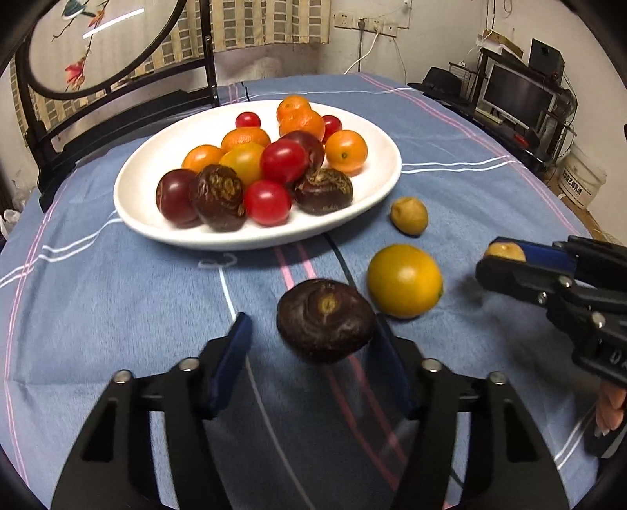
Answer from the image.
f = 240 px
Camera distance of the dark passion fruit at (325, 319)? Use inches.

About 3.9 inches.

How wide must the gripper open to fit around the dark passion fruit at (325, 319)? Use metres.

Maybe 0.041 metres.

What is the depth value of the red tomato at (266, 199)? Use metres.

0.139 metres.

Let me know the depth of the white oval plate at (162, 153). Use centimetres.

I'd say 20.5 centimetres.

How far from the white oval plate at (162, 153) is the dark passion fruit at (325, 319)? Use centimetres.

approx 23.9 centimetres

